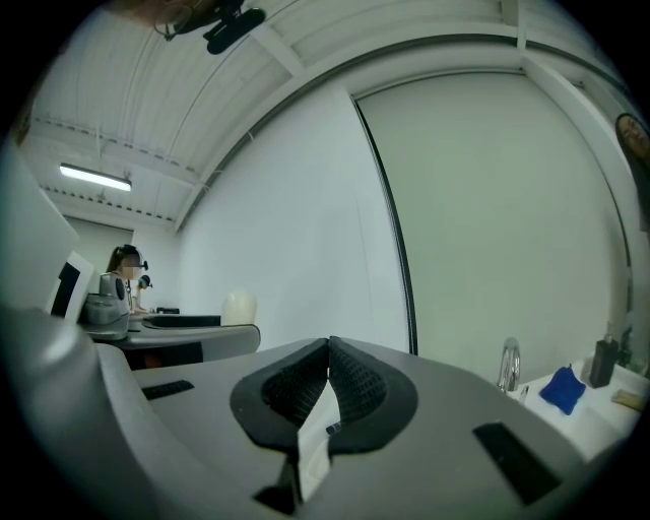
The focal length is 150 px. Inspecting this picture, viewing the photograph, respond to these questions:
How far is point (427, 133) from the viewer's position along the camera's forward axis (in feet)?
2.039

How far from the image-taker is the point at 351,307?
535 mm

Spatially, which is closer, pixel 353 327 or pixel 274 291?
pixel 353 327

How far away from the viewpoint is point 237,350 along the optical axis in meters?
0.095

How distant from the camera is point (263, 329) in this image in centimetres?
77.3

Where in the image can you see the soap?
[238,309]

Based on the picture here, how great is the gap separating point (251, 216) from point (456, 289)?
1.233m

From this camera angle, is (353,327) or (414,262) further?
(414,262)

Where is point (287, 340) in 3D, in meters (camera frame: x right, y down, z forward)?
(-0.187, 0.383, 0.671)

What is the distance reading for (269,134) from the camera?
44.68 inches

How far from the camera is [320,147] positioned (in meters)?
0.755

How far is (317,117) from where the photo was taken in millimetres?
840

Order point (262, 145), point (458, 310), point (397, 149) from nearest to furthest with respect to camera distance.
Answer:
1. point (458, 310)
2. point (397, 149)
3. point (262, 145)

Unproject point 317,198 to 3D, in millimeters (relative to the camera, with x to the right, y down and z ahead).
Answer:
(-47, -292, 696)

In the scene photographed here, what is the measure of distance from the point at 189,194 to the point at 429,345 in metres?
3.298

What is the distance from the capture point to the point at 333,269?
597 mm

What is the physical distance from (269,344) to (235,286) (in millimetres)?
503

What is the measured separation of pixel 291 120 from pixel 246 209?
84.0 cm
